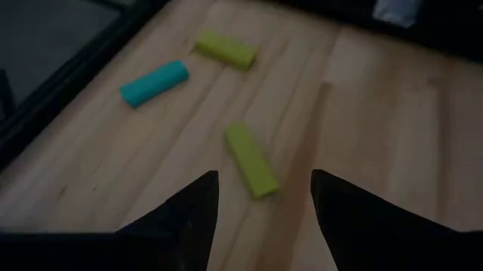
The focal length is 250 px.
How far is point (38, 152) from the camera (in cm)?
24.0
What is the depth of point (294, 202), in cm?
22.3
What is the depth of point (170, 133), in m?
0.25
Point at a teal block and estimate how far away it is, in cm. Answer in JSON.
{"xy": [154, 83], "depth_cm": 26.9}
